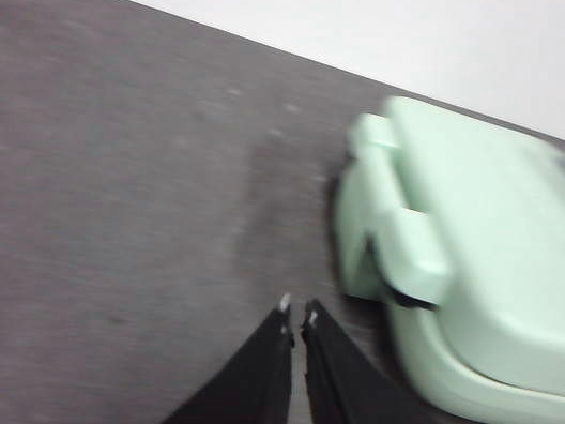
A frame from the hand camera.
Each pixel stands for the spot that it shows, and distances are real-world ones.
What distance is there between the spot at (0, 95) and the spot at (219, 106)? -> About 7.3 in.
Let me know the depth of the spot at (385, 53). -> About 27.5 in.
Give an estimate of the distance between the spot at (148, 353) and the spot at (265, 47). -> About 20.8 in.
